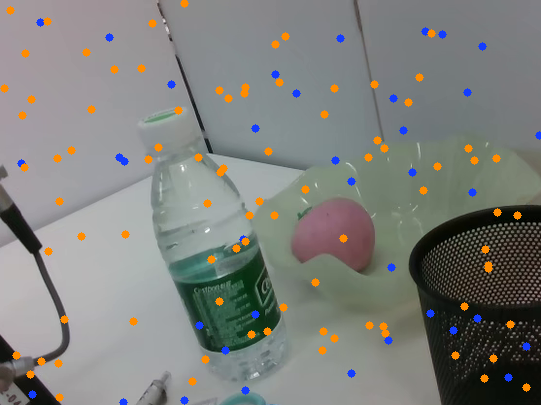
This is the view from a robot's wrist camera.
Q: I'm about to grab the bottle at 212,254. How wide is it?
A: 5.7 cm
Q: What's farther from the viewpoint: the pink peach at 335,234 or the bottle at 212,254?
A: the pink peach
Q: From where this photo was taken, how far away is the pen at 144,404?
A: 38.1 cm
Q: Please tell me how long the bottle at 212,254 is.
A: 17.8 cm
